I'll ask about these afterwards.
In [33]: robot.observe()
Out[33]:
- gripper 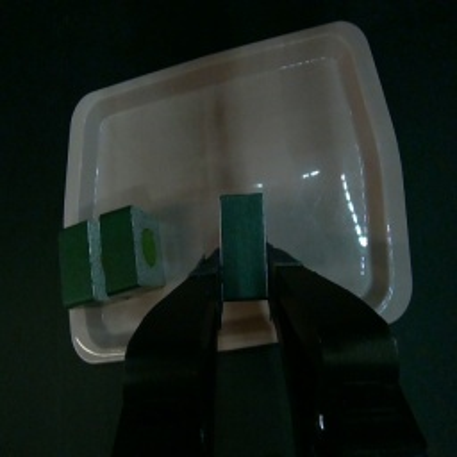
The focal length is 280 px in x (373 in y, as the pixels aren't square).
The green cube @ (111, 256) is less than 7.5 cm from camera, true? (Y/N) N
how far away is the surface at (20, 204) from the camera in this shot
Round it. roughly 23 cm
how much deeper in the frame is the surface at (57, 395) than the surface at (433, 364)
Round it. roughly 4 cm
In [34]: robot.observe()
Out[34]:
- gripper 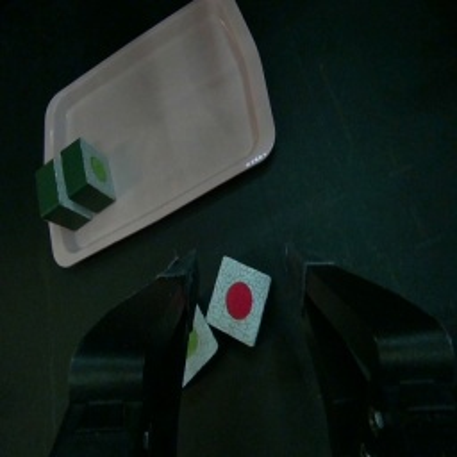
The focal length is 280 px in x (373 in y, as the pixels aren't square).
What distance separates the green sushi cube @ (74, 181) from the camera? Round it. roughly 23 cm
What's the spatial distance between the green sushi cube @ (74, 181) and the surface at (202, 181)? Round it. roughly 11 cm
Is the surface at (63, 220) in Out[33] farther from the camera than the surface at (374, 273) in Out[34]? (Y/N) Y
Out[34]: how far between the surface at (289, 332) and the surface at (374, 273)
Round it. roughly 6 cm
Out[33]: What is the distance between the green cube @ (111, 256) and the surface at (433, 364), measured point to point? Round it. roughly 19 cm
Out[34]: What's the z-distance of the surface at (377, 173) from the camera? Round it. roughly 20 cm
